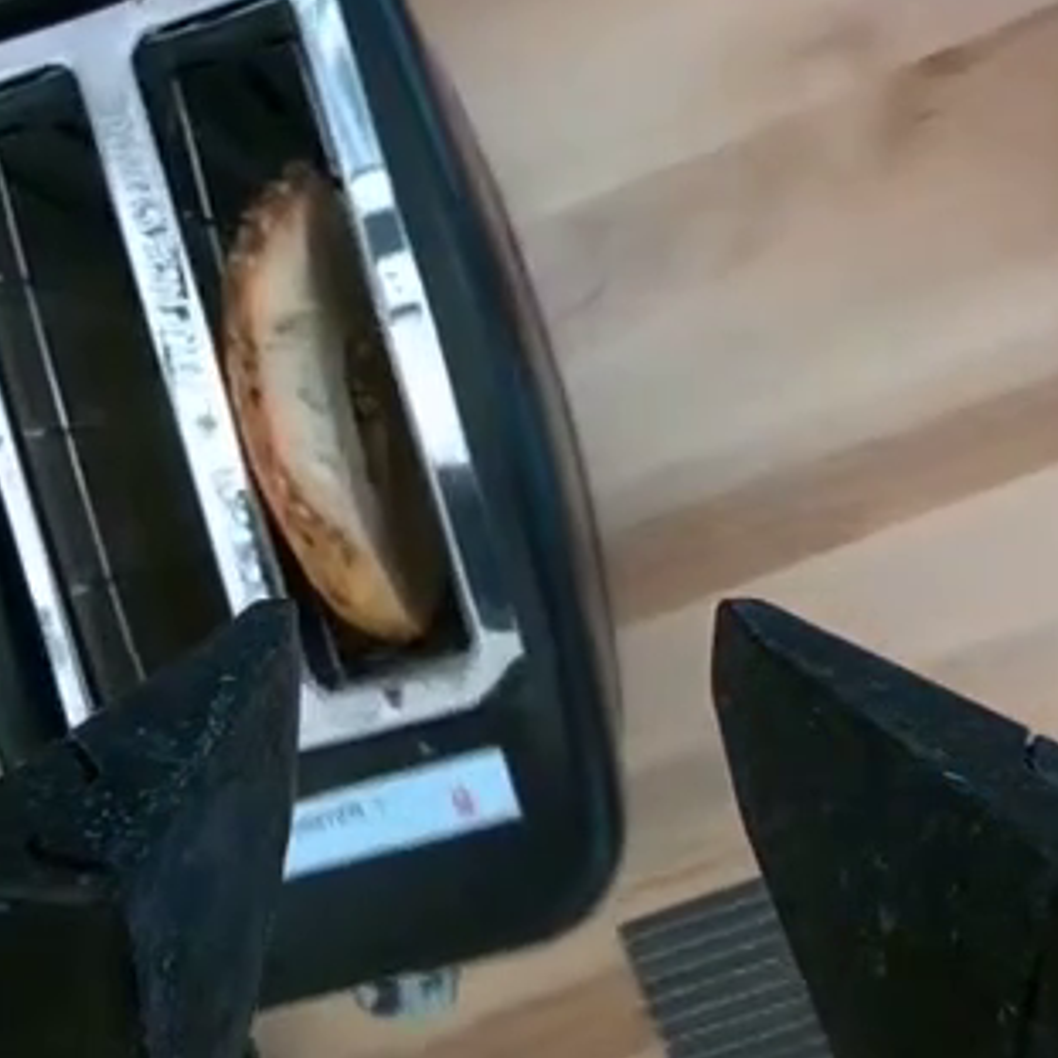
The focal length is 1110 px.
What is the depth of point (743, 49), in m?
0.342
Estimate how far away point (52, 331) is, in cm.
20.9
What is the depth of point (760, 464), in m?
0.347
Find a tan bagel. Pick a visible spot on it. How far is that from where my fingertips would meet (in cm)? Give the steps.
Where the fingertips would meet: at (511, 652), depth ≈ 11.0 cm
Tan bagel: at (324, 396), depth ≈ 19.6 cm
Forward = object depth - fingertip depth = 19.6 - 11.0 = 8.6 cm
Right of the fingertips ≈ -2.5 cm
Down from the fingertips ≈ -3.0 cm
Straight-line distance = √(forward² + right² + down²) = √(8.6² + (-2.5)² + (-3.0)²) = 9.4 cm
